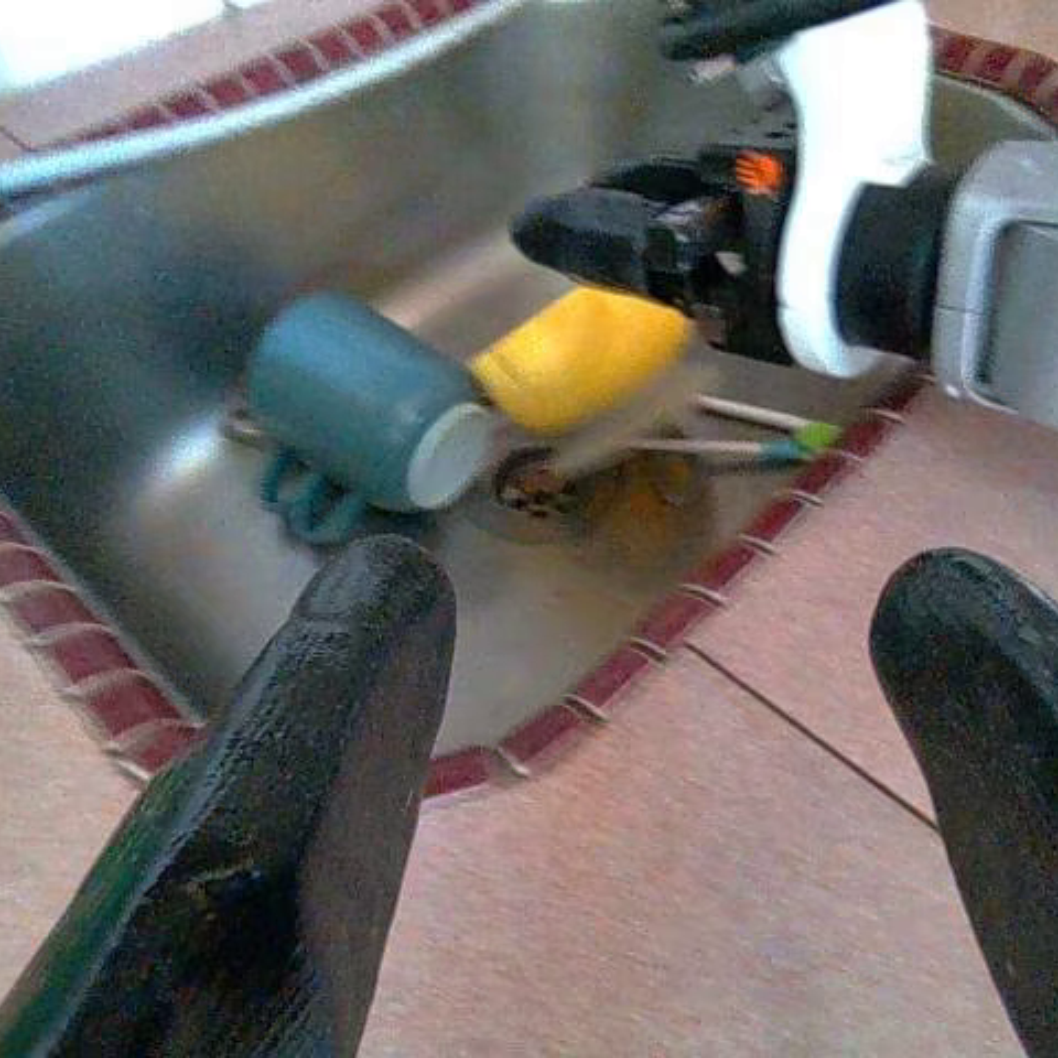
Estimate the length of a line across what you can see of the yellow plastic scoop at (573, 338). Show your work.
True span: about 5.2 cm
Edge pixels: (550, 304), (618, 401)
Span in pixels = sqrt((618 - 550)^2 + (401 - 304)^2) = 118 px
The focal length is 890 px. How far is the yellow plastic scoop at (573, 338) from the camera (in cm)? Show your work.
Depth = focal length * true span / span in pixels = 890 * 5.2 / 118 = 39.2 cm
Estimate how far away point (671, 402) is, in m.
0.46
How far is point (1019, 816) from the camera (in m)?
0.07
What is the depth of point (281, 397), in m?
0.39
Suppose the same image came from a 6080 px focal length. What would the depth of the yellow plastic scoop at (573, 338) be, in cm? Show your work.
Depth = focal length * true span / span in pixels = 6080 * 5.2 / 118 = 267.9 cm
